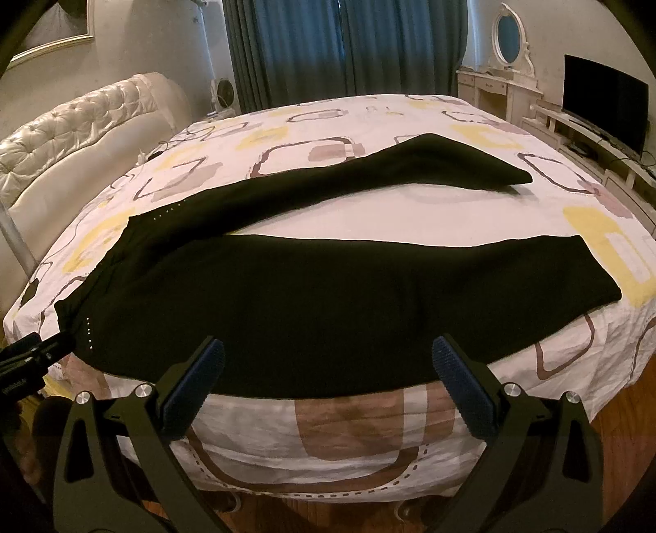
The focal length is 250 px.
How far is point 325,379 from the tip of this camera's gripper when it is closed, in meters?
0.082

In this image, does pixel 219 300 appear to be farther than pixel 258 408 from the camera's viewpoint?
Yes

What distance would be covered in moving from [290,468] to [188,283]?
0.791 ft

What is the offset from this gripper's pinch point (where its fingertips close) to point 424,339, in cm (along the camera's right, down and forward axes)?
(8.2, 2.8, 7.1)

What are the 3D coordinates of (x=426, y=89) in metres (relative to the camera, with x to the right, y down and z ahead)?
(1.203, -2.165, 2.392)

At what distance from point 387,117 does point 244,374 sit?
3.160 ft

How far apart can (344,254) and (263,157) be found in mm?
471

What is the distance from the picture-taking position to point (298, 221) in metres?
0.362

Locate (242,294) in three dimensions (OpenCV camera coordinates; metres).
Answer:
(-0.092, 0.031, 0.259)

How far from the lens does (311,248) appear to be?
0.976ft

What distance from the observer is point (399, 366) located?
18.8cm

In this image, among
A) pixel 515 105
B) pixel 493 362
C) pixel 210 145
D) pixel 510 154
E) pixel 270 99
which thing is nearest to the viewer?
pixel 493 362

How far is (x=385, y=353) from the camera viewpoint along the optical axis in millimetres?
197

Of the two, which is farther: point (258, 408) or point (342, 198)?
point (342, 198)

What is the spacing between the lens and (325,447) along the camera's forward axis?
0.596 ft

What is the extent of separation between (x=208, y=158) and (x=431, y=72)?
298.6 centimetres

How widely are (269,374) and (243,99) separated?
10.590ft

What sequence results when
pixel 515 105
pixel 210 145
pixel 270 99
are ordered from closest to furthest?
pixel 210 145 → pixel 515 105 → pixel 270 99

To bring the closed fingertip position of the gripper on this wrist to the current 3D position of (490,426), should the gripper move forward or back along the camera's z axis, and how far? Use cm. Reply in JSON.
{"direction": "back", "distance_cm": 7.5}

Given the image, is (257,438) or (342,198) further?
(342,198)

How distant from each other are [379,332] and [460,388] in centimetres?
13.3

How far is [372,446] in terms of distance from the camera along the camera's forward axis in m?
0.179

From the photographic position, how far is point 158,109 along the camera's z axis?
43.82 inches

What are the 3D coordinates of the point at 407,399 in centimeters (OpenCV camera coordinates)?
(6.3, 10.7, 17.4)

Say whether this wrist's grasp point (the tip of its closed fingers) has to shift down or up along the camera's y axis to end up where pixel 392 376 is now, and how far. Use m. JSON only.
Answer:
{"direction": "down", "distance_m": 0.053}

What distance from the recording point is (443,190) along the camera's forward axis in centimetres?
38.9

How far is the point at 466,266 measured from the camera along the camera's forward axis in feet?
0.819
